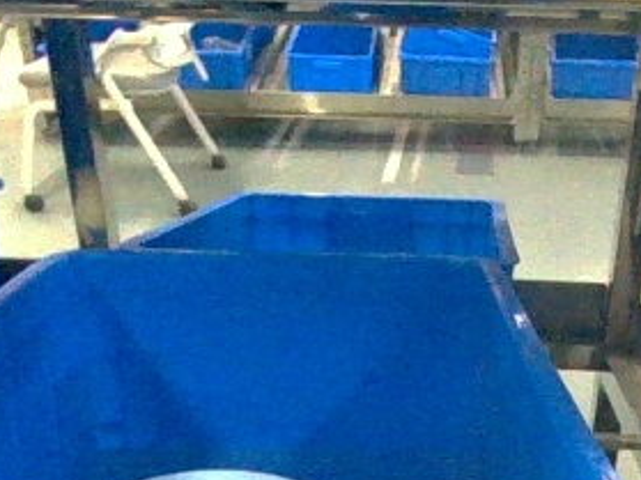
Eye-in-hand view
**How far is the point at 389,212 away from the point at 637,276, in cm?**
31.8 centimeters

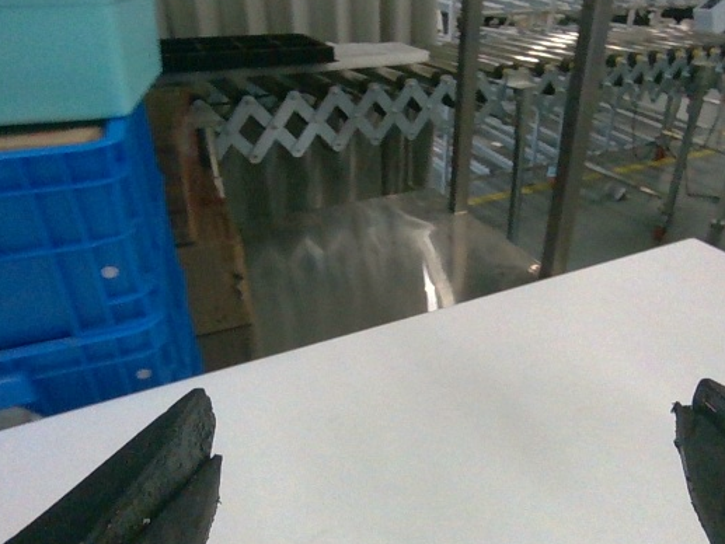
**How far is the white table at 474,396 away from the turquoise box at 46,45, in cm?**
44.7 centimeters

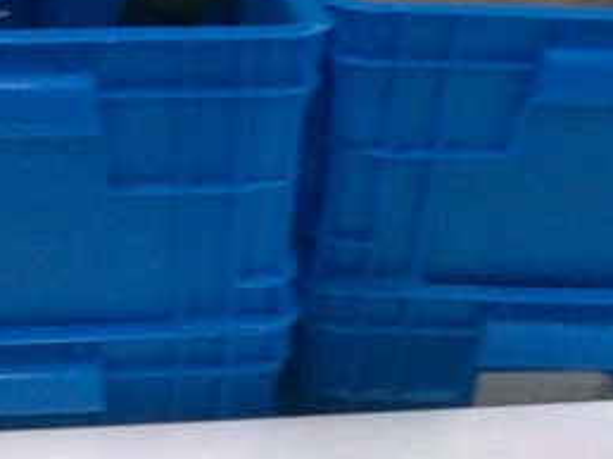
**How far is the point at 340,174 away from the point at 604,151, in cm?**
13.7 centimeters

